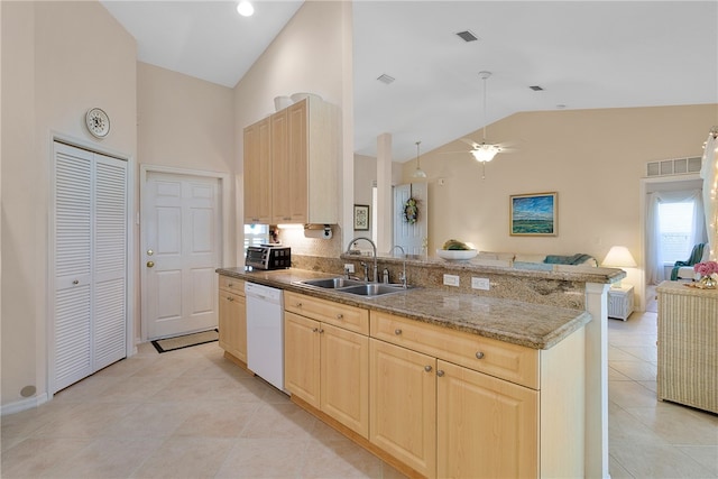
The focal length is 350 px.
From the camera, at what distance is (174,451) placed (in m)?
2.13

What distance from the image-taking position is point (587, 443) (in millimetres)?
1709

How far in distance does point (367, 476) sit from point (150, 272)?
11.5ft

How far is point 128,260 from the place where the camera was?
144 inches

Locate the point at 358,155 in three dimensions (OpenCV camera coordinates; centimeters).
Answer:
(-1, -177, 744)

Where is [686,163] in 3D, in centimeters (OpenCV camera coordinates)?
(460, -107, 496)

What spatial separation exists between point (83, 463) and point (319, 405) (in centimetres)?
136

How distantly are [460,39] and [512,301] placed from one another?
3.19m

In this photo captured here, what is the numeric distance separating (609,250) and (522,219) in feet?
4.70

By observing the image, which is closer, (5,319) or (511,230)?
(5,319)

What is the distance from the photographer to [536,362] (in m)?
1.32

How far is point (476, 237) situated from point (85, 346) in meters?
6.35

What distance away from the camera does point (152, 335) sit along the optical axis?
13.8 ft

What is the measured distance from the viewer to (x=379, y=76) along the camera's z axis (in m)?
4.74

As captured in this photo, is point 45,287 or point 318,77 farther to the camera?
point 318,77

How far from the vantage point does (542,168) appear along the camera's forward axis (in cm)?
627

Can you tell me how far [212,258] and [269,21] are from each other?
2.91 metres

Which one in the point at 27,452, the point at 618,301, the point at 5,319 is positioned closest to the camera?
the point at 27,452

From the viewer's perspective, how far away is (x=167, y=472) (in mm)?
1946

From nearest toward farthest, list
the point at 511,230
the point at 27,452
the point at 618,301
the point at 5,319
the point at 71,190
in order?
the point at 27,452 → the point at 5,319 → the point at 71,190 → the point at 618,301 → the point at 511,230

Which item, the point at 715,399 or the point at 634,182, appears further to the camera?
the point at 634,182

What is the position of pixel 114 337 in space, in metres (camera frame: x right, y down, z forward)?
(-2.43, 0.97, 3.51)

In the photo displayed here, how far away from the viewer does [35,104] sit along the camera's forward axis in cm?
262
